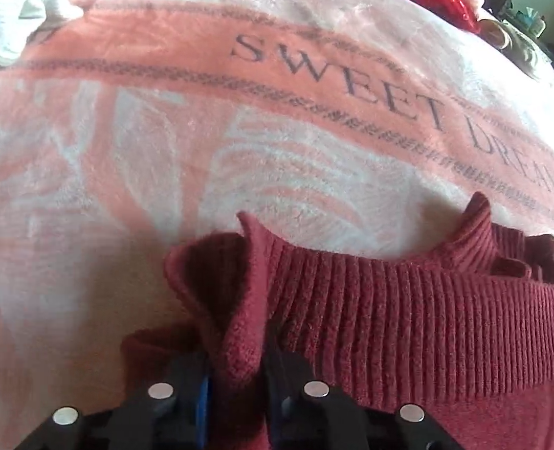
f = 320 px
Estimate the true distance between the maroon sweater near (416,342) and the pink blanket near (83,188).
(A) 180 mm
(B) 337 mm
(A) 180 mm
Identify whichever of the maroon sweater near (416,342) and the surface at (207,113) lies farther from the camera.
(A) the surface at (207,113)
(B) the maroon sweater near (416,342)
(A) the surface at (207,113)
Is the pink blanket near (83,188) more remote from the camera than the surface at (92,297)?
(A) Yes
(B) No
(A) Yes
At what distance from the camera does the surface at (207,361) appear?
(A) 178 mm
(B) 87 mm
(B) 87 mm
The surface at (384,234) farther than the surface at (255,352) by?
(A) 120 mm
(B) 48 mm
(C) 76 mm
(D) 31 mm
(C) 76 mm
